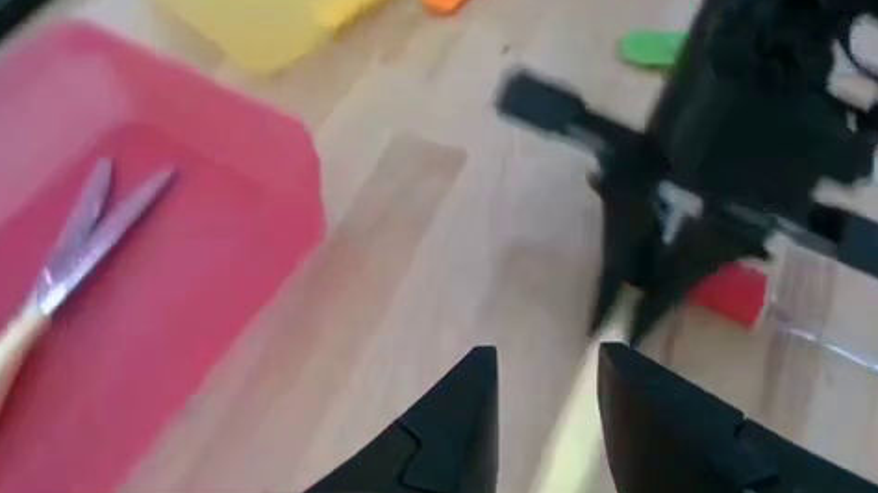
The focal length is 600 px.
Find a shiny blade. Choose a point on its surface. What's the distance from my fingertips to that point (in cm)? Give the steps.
Where the fingertips would meet: pixel (542, 365), depth ≈ 11.0 cm
Shiny blade: pixel (67, 275), depth ≈ 31.1 cm
Ahead = object depth - fingertip depth = 31.1 - 11.0 = 20.1 cm
Right of the fingertips ≈ -23.0 cm
Down from the fingertips ≈ -1.1 cm
Straight-line distance = √(ahead² + right² + down²) = √(20.1² + (-23.0)² + (-1.1)²) = 30.6 cm
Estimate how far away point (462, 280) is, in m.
0.320
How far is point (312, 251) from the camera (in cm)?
33.1
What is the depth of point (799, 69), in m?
0.226
